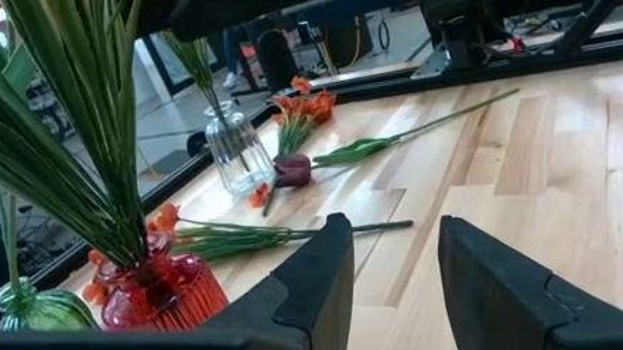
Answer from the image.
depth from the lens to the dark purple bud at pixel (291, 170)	54 cm
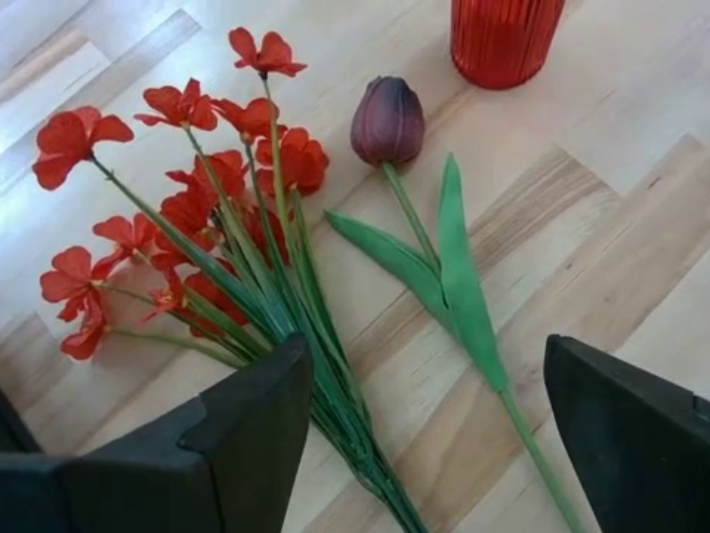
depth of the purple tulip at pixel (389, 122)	22 cm
